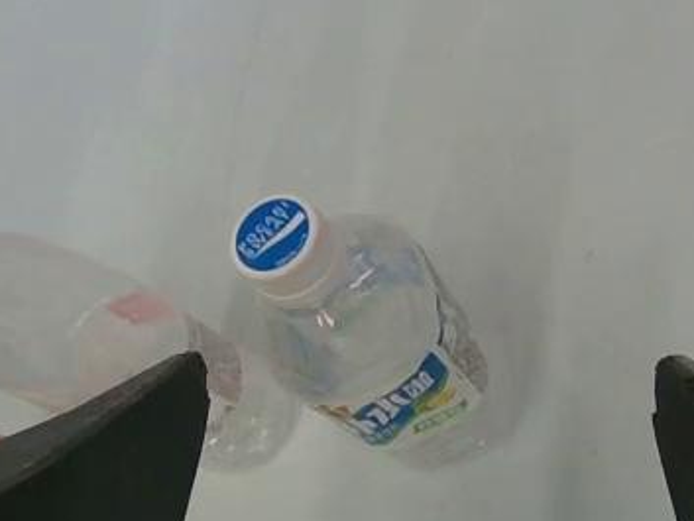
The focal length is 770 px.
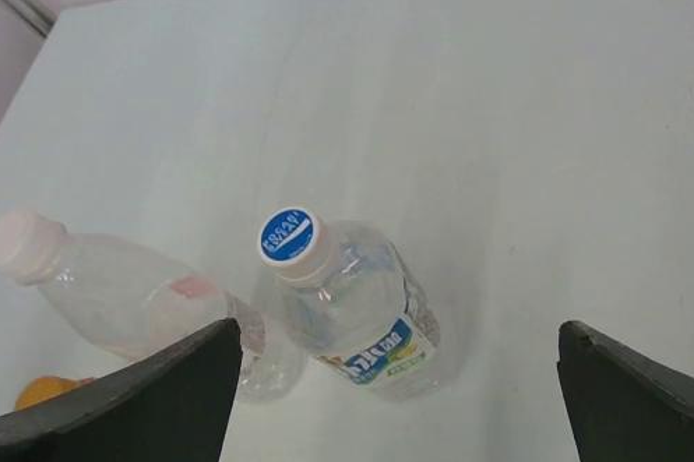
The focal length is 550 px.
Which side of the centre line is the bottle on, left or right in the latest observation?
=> left
